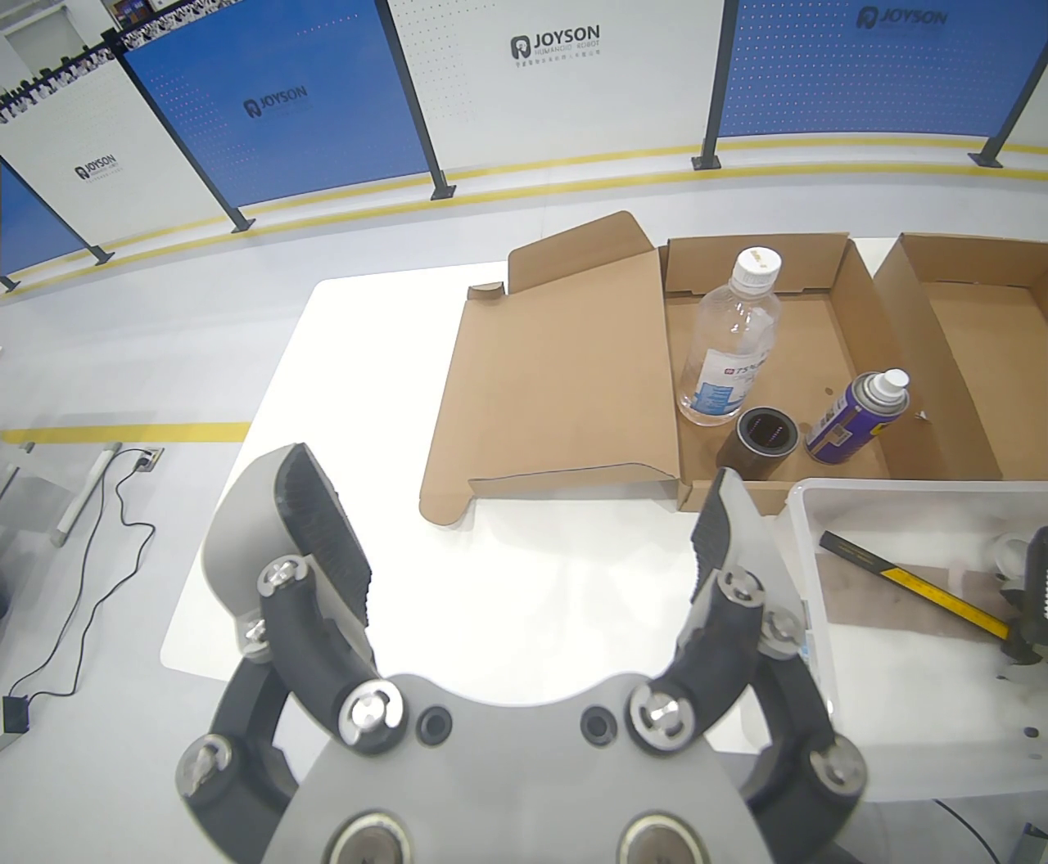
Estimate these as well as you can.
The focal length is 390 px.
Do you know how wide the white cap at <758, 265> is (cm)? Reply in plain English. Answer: For the white cap at <758, 265>, the width is 3.0 centimetres.
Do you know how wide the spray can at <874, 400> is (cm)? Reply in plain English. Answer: For the spray can at <874, 400>, the width is 4.4 centimetres.
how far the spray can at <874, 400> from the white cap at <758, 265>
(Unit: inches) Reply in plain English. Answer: Straight-line distance, the spray can at <874, 400> to the white cap at <758, 265>: 5.8 inches.
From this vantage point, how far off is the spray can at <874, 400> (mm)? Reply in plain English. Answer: In camera coordinates, the spray can at <874, 400> has a depth of 297 millimetres.
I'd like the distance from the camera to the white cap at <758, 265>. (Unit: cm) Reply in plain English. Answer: From where the picture was taken, the white cap at <758, 265> is about 27.2 centimetres away.
